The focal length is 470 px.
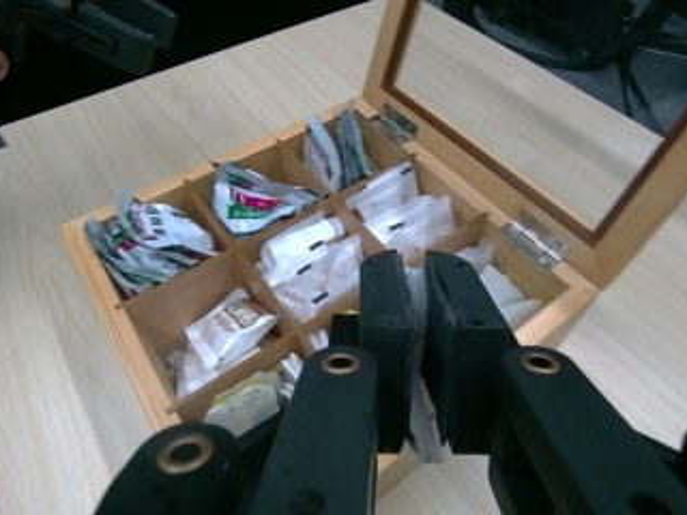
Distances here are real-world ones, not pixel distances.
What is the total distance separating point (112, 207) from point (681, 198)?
32.1cm

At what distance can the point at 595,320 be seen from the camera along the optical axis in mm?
325

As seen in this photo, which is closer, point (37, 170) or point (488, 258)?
point (488, 258)

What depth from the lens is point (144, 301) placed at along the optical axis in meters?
0.26

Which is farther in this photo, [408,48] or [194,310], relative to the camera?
[408,48]

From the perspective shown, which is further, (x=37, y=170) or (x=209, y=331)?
(x=37, y=170)

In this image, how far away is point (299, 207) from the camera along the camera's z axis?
0.984 feet

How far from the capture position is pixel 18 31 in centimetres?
25.7

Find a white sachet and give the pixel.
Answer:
(417,423)

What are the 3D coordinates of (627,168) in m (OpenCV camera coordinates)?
(0.152, -0.048, 0.239)

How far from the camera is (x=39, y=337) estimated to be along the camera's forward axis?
333mm

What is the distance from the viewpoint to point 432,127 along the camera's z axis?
322 mm

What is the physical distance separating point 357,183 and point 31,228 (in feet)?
0.92

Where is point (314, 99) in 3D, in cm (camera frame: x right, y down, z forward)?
(-3.0, -16.6, 49.3)

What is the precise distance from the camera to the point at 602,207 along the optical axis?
0.25m

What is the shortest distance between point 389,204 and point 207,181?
12.5 centimetres

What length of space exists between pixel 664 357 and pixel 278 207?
0.28 metres

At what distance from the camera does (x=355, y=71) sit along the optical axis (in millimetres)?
523
